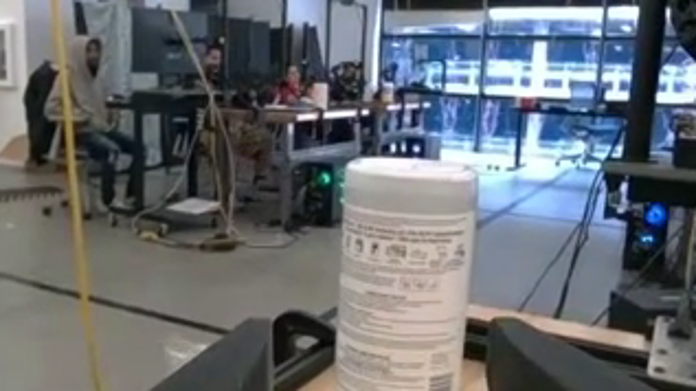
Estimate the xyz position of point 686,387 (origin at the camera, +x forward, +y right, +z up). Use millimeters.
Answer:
(647, 303, -173)

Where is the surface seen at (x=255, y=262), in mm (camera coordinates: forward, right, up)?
(4027, -530, -384)

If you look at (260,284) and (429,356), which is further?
(260,284)

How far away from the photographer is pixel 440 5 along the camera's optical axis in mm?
5467

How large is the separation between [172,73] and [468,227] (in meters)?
4.218

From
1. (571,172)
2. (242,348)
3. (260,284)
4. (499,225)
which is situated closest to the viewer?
(242,348)

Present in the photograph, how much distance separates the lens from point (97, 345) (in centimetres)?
277.4

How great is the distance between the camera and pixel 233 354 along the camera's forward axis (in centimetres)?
9.0

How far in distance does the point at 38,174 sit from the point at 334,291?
2788 mm

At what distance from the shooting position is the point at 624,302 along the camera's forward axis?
3.004 meters

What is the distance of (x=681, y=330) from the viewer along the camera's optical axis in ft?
2.499

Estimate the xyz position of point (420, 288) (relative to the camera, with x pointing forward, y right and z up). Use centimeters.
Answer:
(53.4, 5.3, -7.0)

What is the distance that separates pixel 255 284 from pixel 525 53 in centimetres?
283.8

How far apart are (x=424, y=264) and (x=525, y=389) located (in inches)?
17.41

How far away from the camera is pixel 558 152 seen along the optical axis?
17.173 ft

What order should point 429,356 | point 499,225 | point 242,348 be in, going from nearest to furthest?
point 242,348 < point 429,356 < point 499,225

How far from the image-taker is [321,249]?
437.7 cm

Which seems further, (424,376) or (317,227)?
(317,227)

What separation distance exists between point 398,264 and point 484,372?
0.751 feet

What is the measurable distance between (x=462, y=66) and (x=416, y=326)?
16.376ft

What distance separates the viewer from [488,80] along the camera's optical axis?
5.287 meters

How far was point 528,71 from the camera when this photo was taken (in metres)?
5.275
